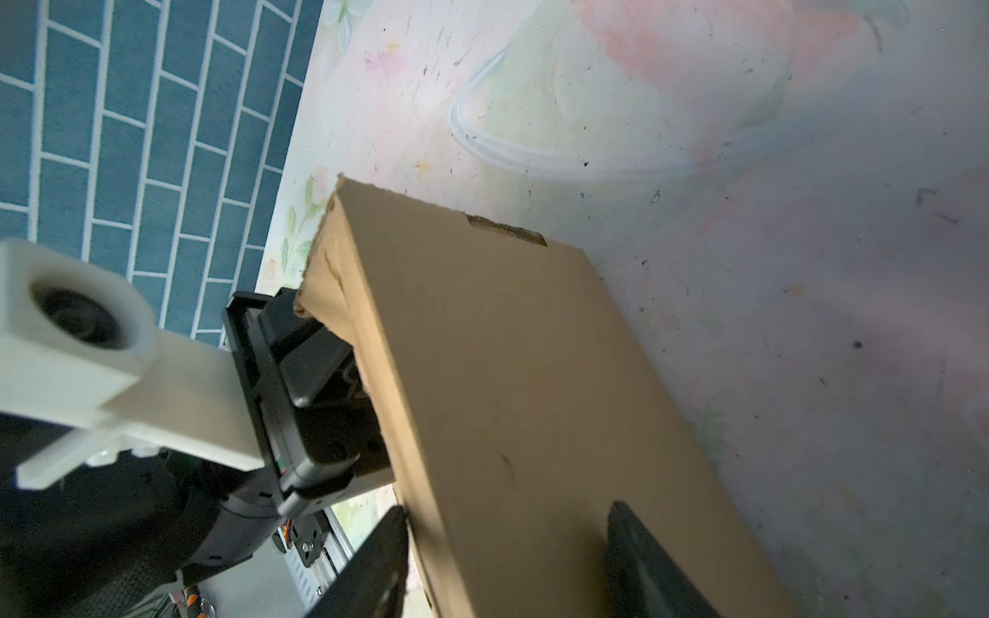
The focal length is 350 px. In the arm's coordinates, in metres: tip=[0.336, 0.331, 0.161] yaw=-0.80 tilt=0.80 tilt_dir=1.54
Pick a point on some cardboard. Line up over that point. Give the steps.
Cardboard: pixel (533, 426)
Going straight down, the gripper lands at: (499, 523)
Gap right in the picture ≈ 0.004 m
Gap up in the picture ≈ 0.023 m
Picture right, in the arm's axes = (cos(yaw), sin(yaw)) = (cos(-0.80), sin(-0.80)) = (0.697, -0.717)
Picture up, in the arm's axes = (-sin(yaw), cos(yaw)) = (0.717, 0.697)
Move = gap right × picture right + gap up × picture up = 0.004 × (0.697, -0.717) + 0.023 × (0.717, 0.697) = (0.019, 0.013) m
Goal = tip + move = (0.336, 0.331) + (0.019, 0.013) = (0.355, 0.344) m
Length of the move = √(0.019² + 0.013²) = 0.023 m
Already lined up (within 0.02 m)? 0.023 ≥ 0.02, so no
